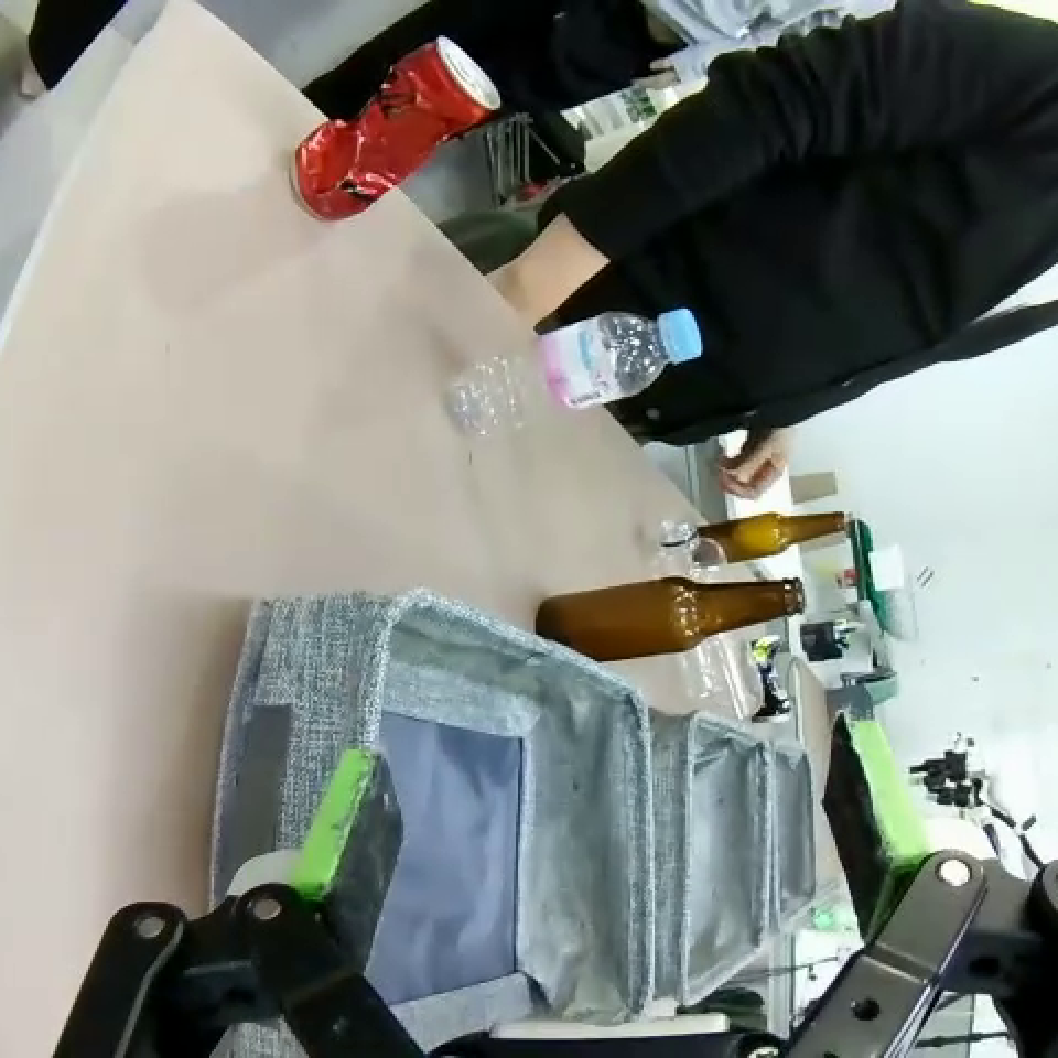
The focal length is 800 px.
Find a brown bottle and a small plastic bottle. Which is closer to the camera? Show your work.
Brown bottle: at (664, 616), depth ≈ 53.1 cm
Small plastic bottle: at (607, 358), depth ≈ 47.3 cm
Depths: 47.3 < 53.1
Answer: small plastic bottle
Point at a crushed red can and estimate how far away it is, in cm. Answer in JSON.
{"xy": [435, 98], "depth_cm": 36.8}
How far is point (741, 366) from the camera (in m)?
0.776
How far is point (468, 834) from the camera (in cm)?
45.0
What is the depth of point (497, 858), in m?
0.469
